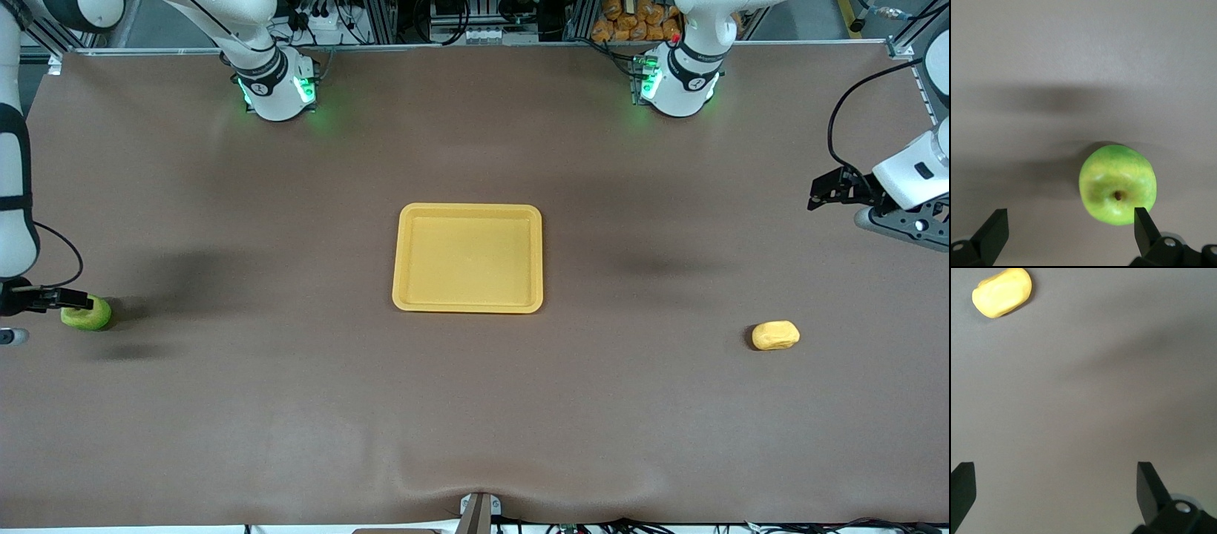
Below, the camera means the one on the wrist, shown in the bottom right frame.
**Question:** How long would the potato seen at x=1002, y=290 be if I held it up to a ruler? [centimeters]
**Answer:** Looks like 9.4 centimetres.

**Question:** Quick check: width of the potato seen at x=1002, y=290? [centimeters]
**Answer:** My estimate is 5.7 centimetres.

